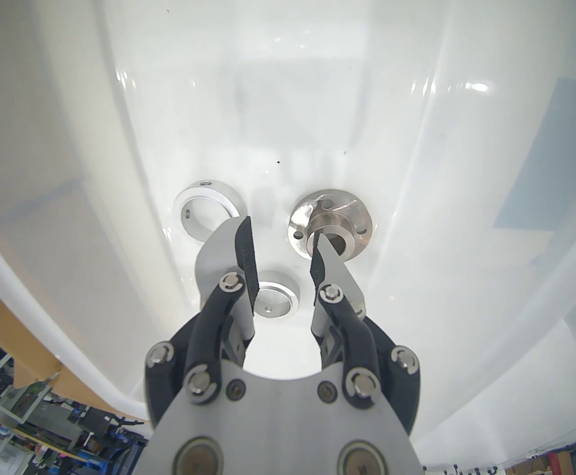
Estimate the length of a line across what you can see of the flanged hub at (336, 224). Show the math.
Actual size ~ 5.5 cm
Edge pixels: (289, 222), (372, 227)
Size in pixels = sqrt((372 - 289)**2 + (227 - 222)**2) = 83 px
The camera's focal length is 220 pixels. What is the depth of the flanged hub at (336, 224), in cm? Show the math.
Depth = focal length * actual size / size in pixels = 220 * 5.5 / 83 = 14.6 cm
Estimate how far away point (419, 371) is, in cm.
6.8
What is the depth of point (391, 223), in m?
0.147
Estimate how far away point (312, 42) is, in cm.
9.9
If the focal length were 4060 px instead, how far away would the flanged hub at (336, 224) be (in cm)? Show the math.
Depth = focal length * actual size / size in pixels = 4060 * 5.5 / 83 = 269.0 cm
